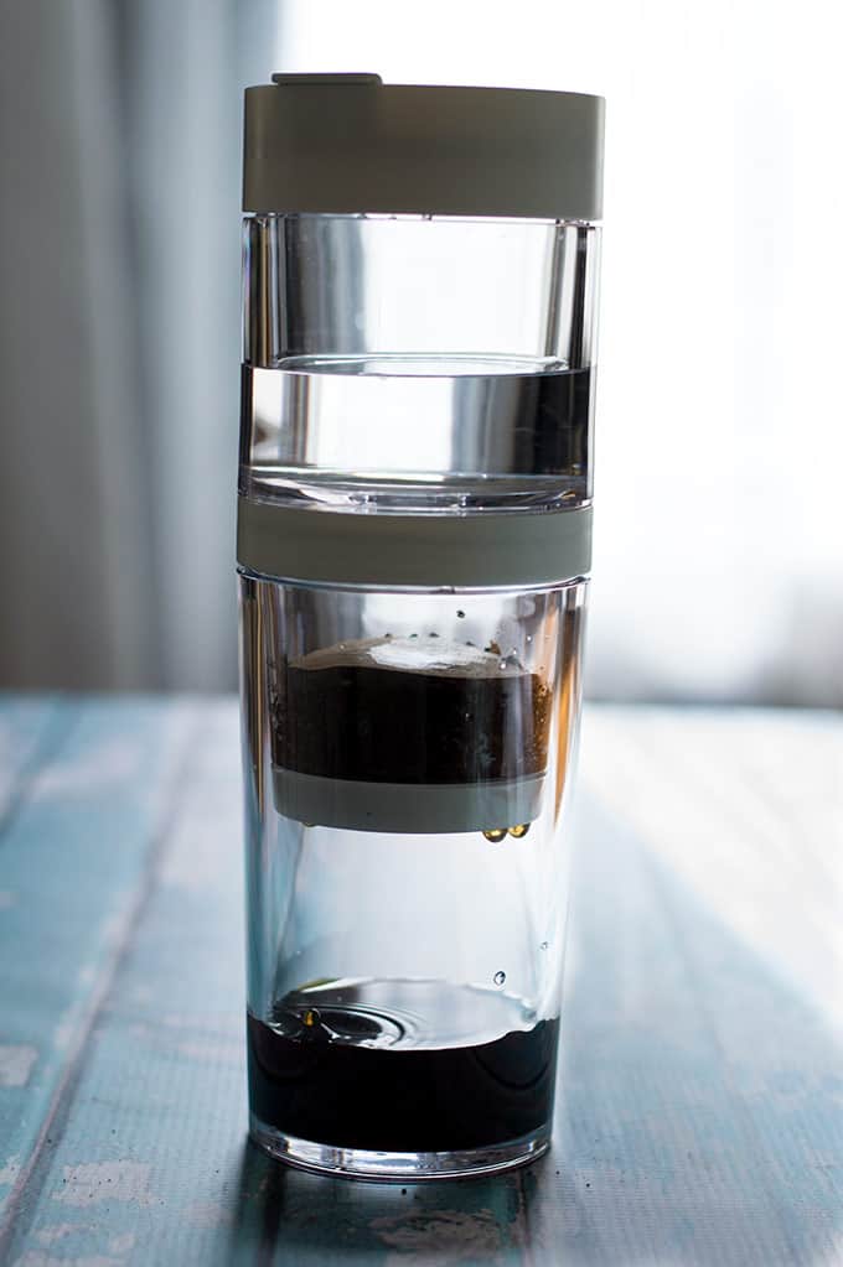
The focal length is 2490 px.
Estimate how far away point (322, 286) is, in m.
0.537
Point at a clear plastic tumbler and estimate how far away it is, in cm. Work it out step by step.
Position in the image: (413, 607)
Edges: (398, 1177), (422, 91)
Size in pixels = √((422 - 398)² + (1177 - 91)²) = 1086 px
True size ≈ 23.8 cm
Distance = focal length × true size / size in pixels = 2490 × 23.8 / 1086 = 54.6 cm
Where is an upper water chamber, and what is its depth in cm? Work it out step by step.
Position in the image: (417, 363)
Edges: (244, 361), (593, 365)
Size in pixels = √((593 - 244)² + (365 - 361)²) = 349 px
True size ≈ 7.5 cm
Distance = focal length × true size / size in pixels = 2490 × 7.5 / 349 = 53.5 cm
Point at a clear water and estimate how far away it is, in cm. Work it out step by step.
Position in the image: (418, 434)
Edges: (246, 431), (588, 436)
Size in pixels = √((588 - 246)² + (436 - 431)²) = 342 px
True size ≈ 7.4 cm
Distance = focal length × true size / size in pixels = 2490 × 7.4 / 342 = 53.9 cm
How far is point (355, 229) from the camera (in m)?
0.531
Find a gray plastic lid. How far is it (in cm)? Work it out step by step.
Position in the image: (422, 149)
Edges: (243, 144), (601, 159)
Size in pixels = √((601 - 243)² + (159 - 144)²) = 358 px
True size ≈ 7.5 cm
Distance = focal length × true size / size in pixels = 2490 × 7.5 / 358 = 52.2 cm
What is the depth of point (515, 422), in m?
0.536
